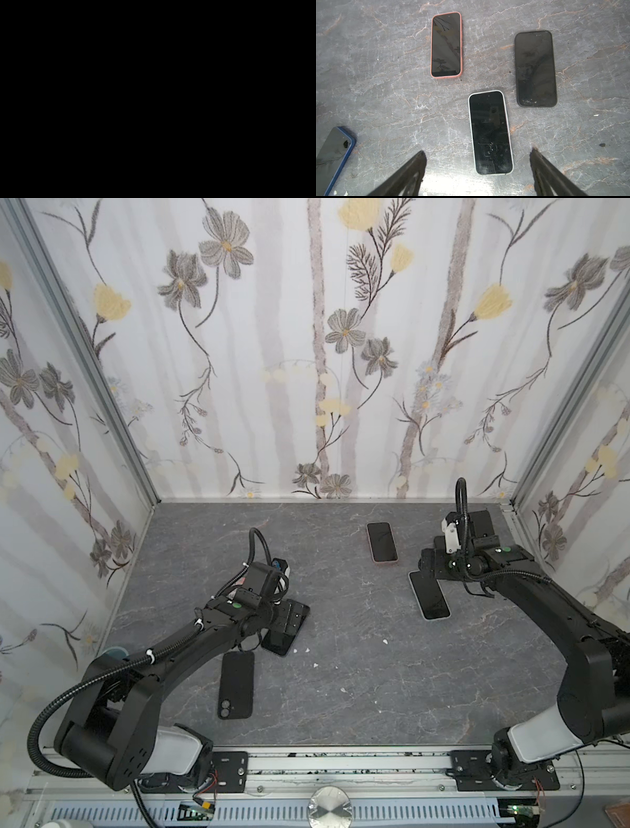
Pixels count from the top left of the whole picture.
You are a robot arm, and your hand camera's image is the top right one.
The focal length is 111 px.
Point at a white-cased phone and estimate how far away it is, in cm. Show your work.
Location: (491, 132)
Endpoints: (472, 135), (508, 131)
Span in the image = sqrt((508 - 472)^2 + (135 - 131)^2) = 36 px
Actual span: about 7.2 cm
Depth = focal length * actual span / span in the image = 111 * 7.2 / 36 = 22.2 cm
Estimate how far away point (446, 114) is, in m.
0.246
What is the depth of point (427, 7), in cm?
29.2
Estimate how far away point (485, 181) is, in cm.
21.8
